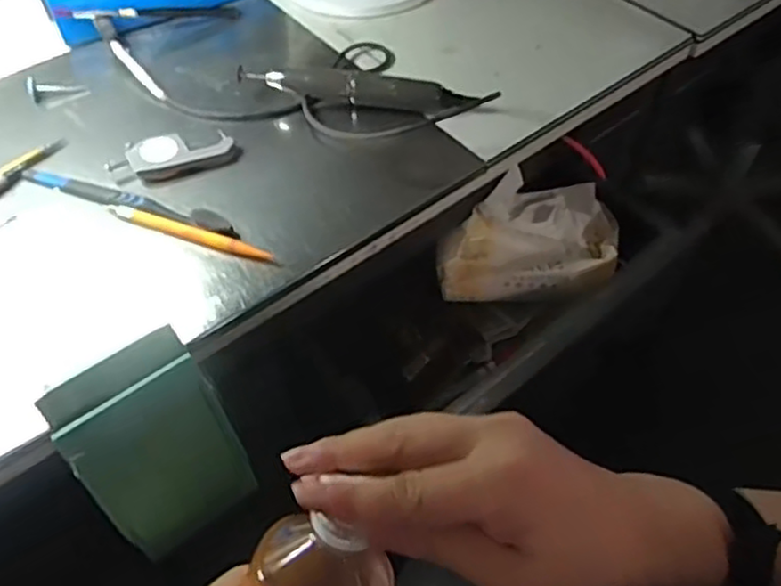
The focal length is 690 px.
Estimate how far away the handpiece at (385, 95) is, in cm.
59.6
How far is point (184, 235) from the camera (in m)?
0.498
